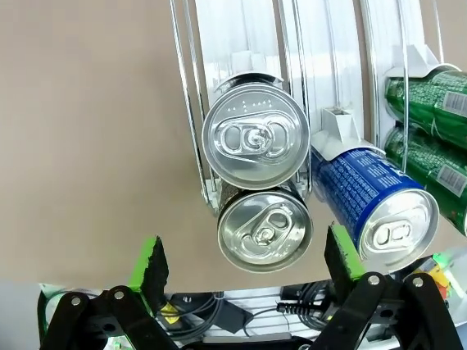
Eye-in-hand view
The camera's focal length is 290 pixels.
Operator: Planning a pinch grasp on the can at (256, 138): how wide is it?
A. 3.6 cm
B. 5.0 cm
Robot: B.
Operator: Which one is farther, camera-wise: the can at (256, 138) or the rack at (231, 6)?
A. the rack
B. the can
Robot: A.
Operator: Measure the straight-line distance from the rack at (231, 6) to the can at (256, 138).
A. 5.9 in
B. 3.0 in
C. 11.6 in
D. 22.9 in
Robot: A.
